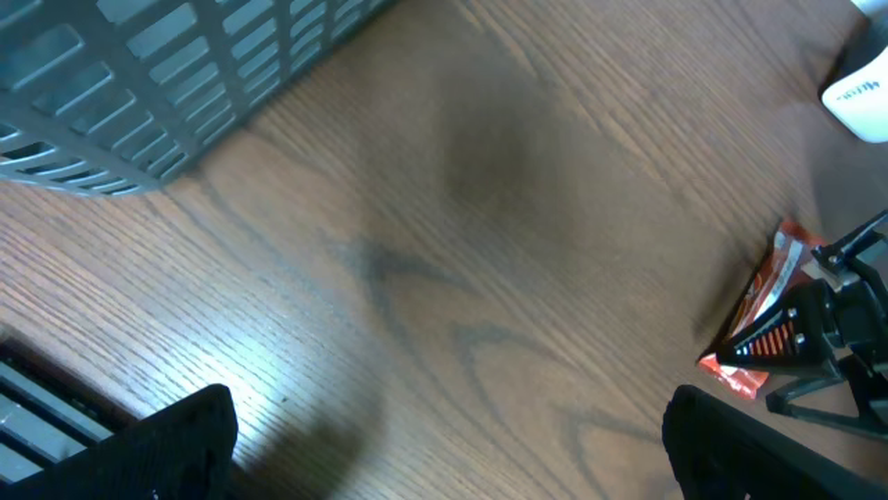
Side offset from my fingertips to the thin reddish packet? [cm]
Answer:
30.4 cm right.
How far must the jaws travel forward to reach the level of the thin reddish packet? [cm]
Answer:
Around 28.5 cm forward.
